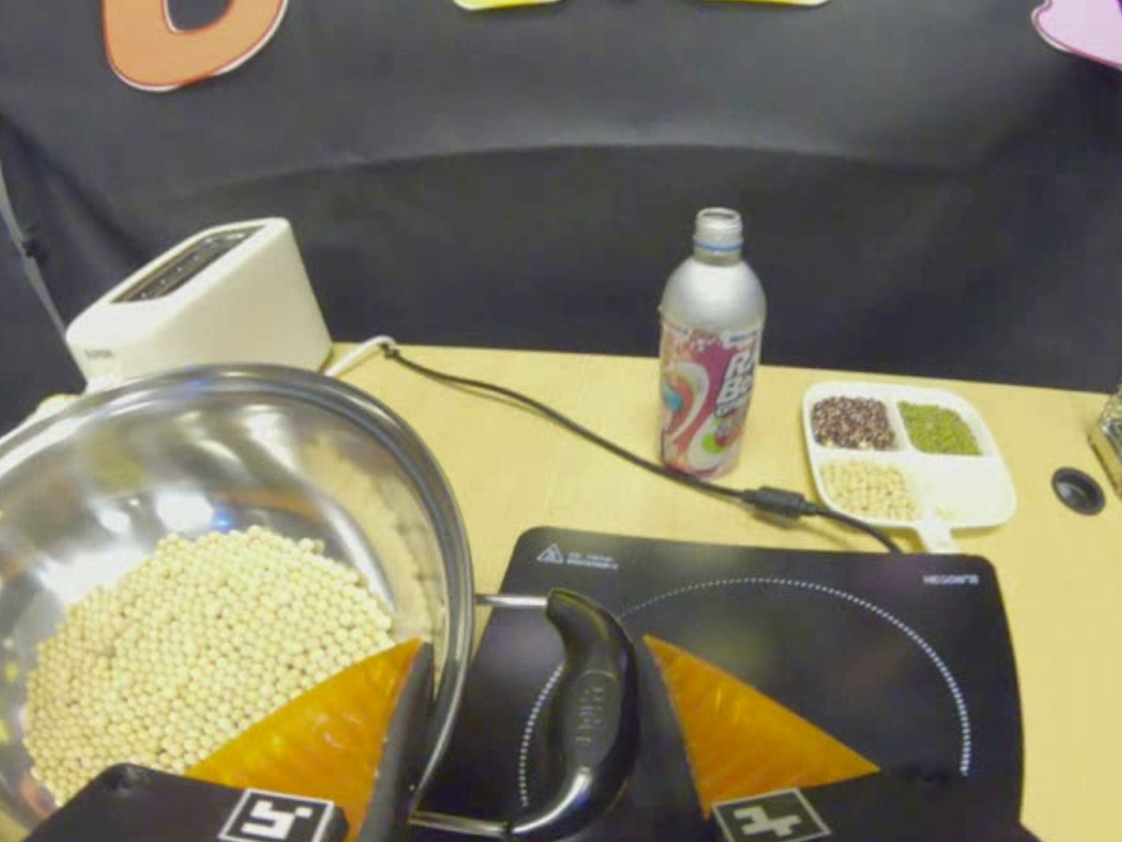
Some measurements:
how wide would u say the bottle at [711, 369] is 6.1 cm.
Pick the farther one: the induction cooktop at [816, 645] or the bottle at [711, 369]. The bottle.
